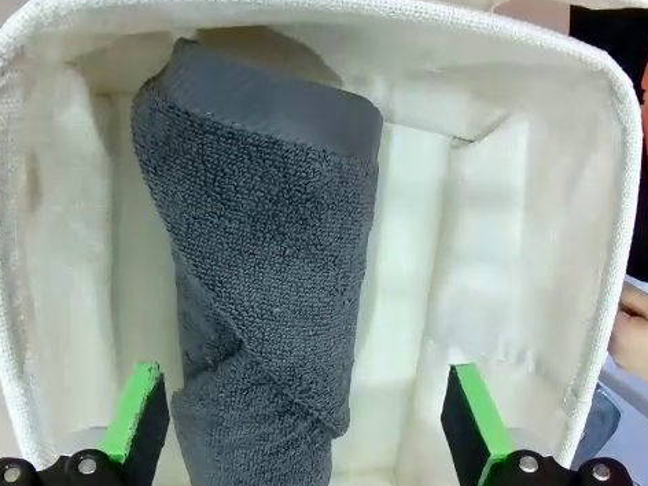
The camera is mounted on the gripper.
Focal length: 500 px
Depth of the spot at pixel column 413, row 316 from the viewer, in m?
0.290

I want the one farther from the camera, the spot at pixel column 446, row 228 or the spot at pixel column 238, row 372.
spot at pixel column 446, row 228

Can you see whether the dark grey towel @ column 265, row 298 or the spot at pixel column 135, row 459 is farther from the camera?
dark grey towel @ column 265, row 298

